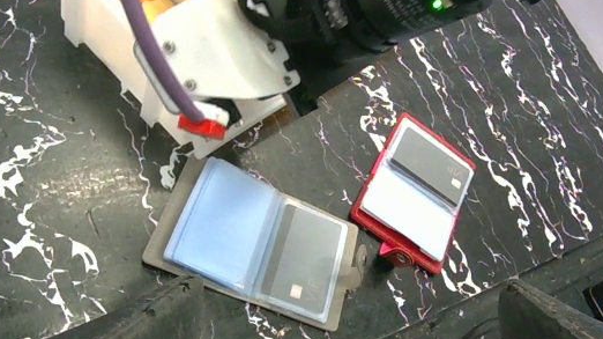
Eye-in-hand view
<question>so is the red card holder at (x=414, y=192) within 200mm of the fingertips in a straight line or what?
a: No
b: Yes</question>
<answer>a</answer>
<question>As pictured, are the gripper fingers to the right or the left of the open grey wallet?
a: right
b: left</question>
<answer>a</answer>
